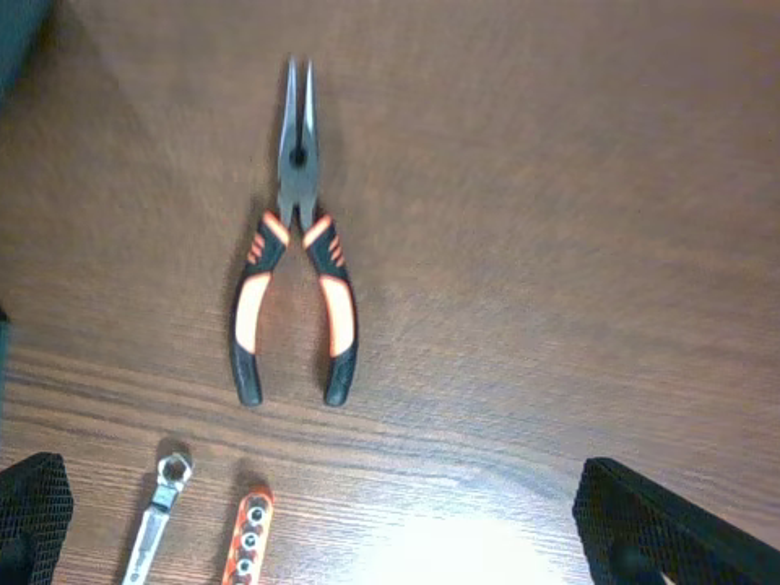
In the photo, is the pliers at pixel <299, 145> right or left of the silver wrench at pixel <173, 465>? Right.
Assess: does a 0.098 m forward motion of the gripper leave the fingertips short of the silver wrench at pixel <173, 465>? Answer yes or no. Yes.
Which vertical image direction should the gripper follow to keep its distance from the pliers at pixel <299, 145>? Down.
